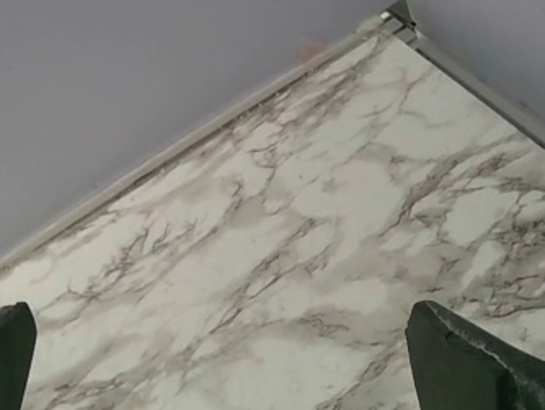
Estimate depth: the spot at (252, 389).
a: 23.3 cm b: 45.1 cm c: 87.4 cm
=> b
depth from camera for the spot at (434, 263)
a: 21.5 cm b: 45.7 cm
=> b
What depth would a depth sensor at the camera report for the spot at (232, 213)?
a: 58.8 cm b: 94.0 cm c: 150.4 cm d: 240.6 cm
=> a
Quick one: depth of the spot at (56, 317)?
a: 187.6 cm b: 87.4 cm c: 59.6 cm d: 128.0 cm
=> c
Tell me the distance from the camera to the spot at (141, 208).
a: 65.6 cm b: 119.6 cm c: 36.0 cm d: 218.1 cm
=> a
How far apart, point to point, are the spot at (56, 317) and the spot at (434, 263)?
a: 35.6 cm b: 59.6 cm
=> a
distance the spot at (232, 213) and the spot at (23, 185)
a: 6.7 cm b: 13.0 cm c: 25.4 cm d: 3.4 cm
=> c
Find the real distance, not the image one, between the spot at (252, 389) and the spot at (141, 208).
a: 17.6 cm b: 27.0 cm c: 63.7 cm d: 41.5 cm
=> b
